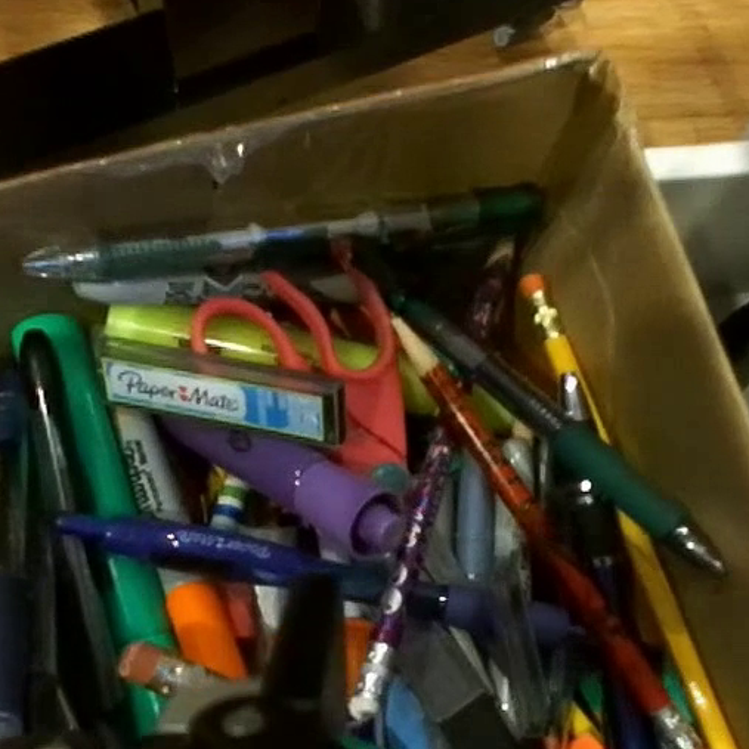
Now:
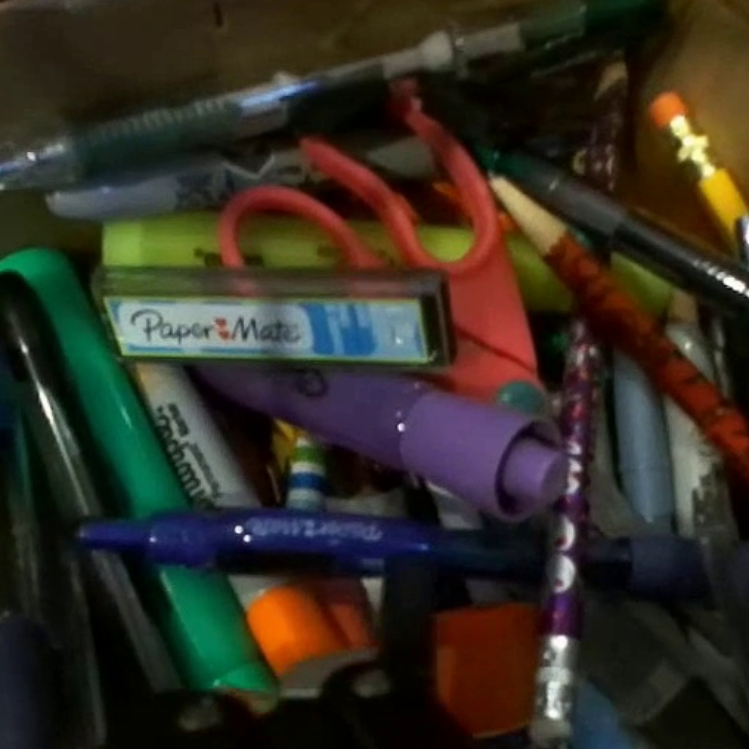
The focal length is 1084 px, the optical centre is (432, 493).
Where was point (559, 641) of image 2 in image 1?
[381, 647]
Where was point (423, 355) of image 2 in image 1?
[320, 435]
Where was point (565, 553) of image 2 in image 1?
[397, 587]
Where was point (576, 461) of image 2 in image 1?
[418, 525]
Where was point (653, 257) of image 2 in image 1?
[499, 390]
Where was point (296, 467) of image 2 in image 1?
[221, 499]
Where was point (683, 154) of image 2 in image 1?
[537, 318]
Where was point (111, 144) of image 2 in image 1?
[126, 257]
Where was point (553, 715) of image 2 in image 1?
[367, 696]
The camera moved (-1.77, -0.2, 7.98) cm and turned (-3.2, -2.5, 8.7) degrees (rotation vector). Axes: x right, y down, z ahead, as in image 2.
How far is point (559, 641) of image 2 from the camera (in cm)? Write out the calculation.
In image 1: (381, 647)
Lens distortion: small
Without the rotation = (381, 647) rotated by (3.2, 2.5, -8.7) degrees = (447, 588)
Shift in x = 447 - 559 = -112 px
Pixels from centre = 447 - 432 = 15 px
Depth = (focal length * move right - pixels from centre * move ahead) / shift = (1084 * (-1.77) - 15 * 7.98) / (-112) = (-1918.68 - 119.7) / (-112) = -2038.38 / (-112) = 18.2 cm
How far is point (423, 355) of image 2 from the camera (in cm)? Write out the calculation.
In image 1: (320, 435)
Lens distortion: small
Without the rotation = (320, 435) rotated by (3.2, 2.5, -8.7) degrees = (355, 389)
Shift in x = 355 - 423 = -68 px
Pixels from centre = 355 - 432 = -77 px
Depth = (focal length * move right - pixels from centre * move ahead) / shift = (1084 * (-1.77) - (-77) * 7.98) / (-68) = (-1918.68 - (-614.46)) / (-68) = -1304.22 / (-68) = 19.2 cm
